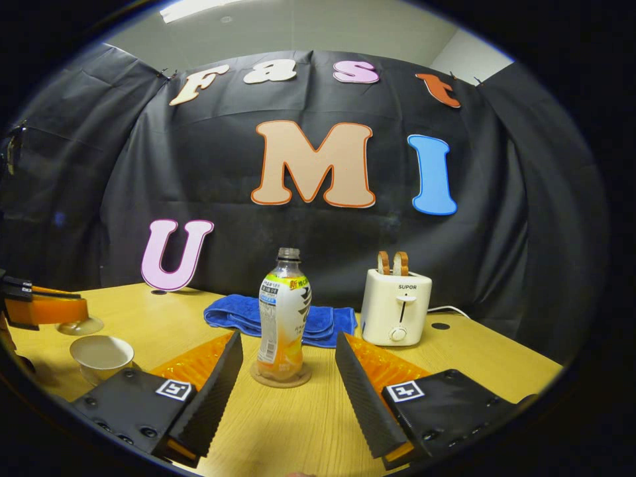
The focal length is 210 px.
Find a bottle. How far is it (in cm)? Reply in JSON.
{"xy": [286, 289], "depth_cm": 22.6}
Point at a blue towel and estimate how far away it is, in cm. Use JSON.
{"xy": [233, 312], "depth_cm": 43.0}
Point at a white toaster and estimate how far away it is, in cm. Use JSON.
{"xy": [395, 303], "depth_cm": 34.9}
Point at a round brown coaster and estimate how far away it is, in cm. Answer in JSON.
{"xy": [304, 375], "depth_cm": 26.8}
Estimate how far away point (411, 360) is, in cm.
29.6
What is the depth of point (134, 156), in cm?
61.4
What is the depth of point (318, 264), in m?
0.619
